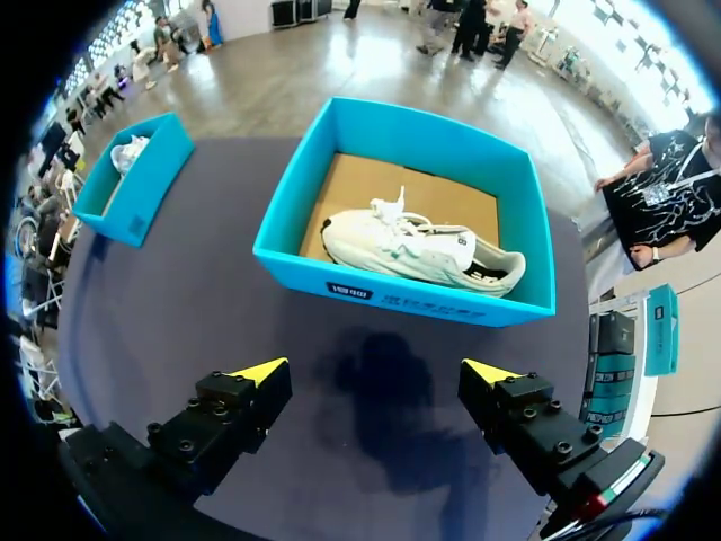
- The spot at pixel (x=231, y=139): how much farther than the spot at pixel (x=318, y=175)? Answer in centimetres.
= 7.0
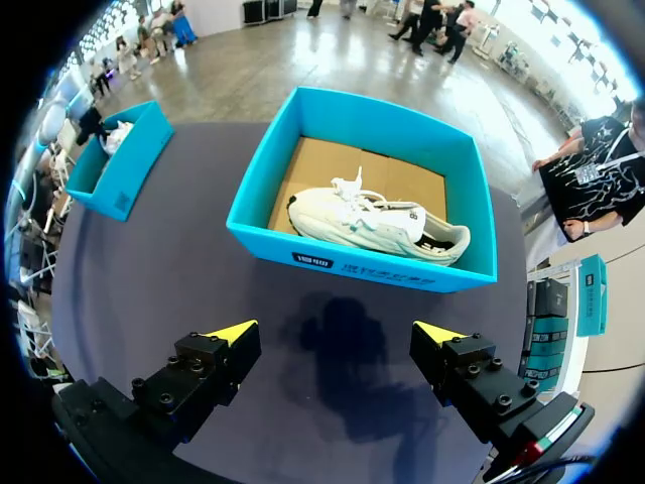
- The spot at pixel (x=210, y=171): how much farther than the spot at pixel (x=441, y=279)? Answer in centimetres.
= 12.1
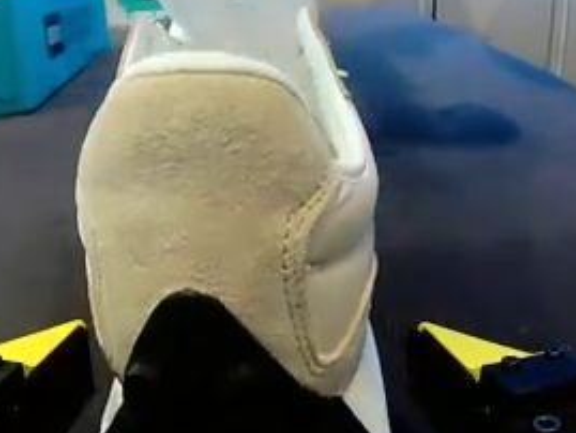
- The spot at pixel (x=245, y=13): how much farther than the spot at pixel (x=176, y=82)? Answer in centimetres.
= 10.9
